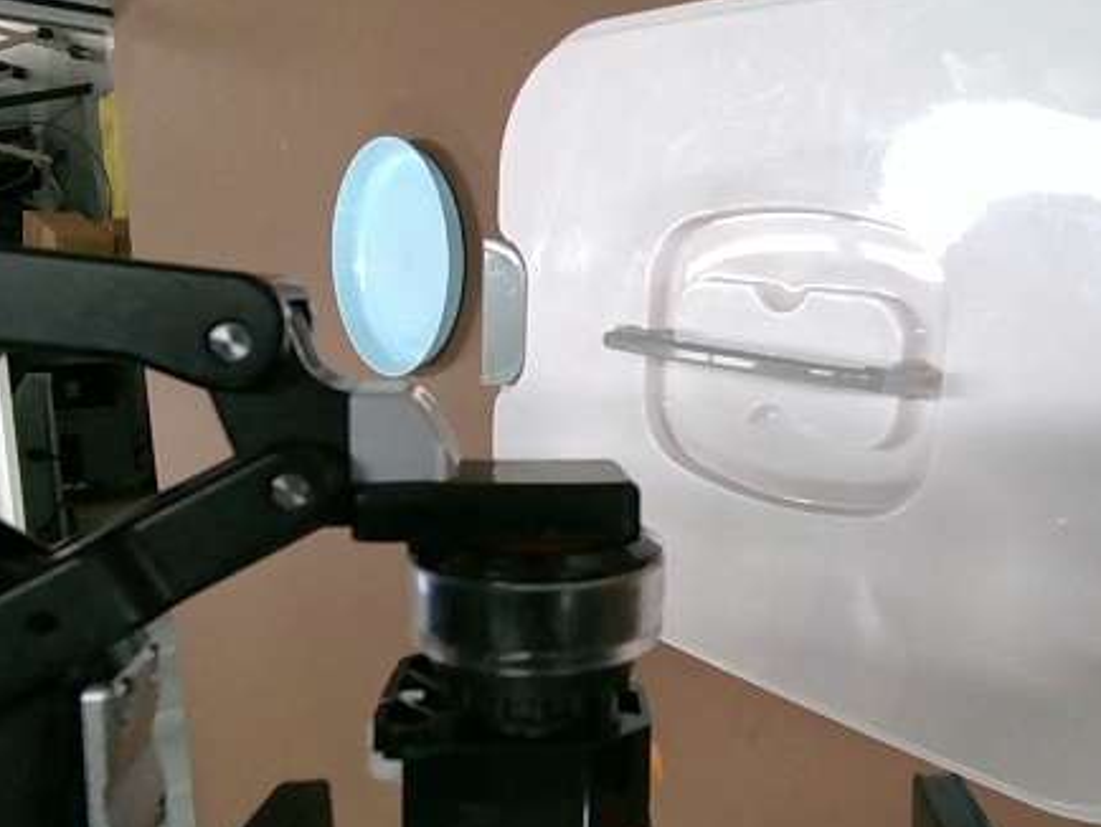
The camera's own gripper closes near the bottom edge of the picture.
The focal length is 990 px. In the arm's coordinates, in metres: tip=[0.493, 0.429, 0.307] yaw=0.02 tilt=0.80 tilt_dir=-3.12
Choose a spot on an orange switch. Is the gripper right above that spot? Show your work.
Orange switch: pixel (521, 701)
Where the gripper would land: (623, 795)
Error right in the picture ≈ 0.005 m (measured in the arm's xy plane; from this camera angle, the point appears left of the landing spot)
Error up in the picture ≈ 0.024 m
Picture right, in the arm's axes = (cos(yaw), sin(yaw)) = (cos(0.02), sin(0.02)) = (1.000, 0.020)
Picture up, in the arm's axes = (-sin(yaw), cos(yaw)) = (-0.020, 1.000)
Move = error right * picture right + error up * picture up = 0.005 * (1.000, 0.020) + 0.024 * (-0.020, 1.000) = (0.005, 0.024) m
Target = tip + move = (0.493, 0.429) + (0.005, 0.024) = (0.498, 0.453) m
Distance to move = sqrt(0.005^2 + 0.024^2) = 0.025 m
Lined up (within 0.02 m)? 0.025 >= 0.02, so no
